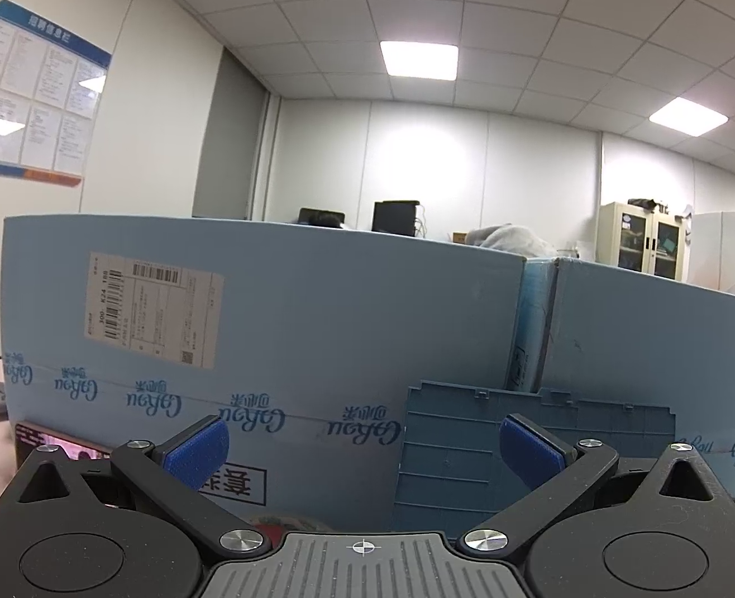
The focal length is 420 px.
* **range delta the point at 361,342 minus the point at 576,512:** 22.2 centimetres.
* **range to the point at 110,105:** 185.7 centimetres.
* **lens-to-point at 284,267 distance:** 28.9 centimetres.
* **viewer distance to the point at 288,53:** 300.8 centimetres.
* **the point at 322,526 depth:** 27.9 centimetres.
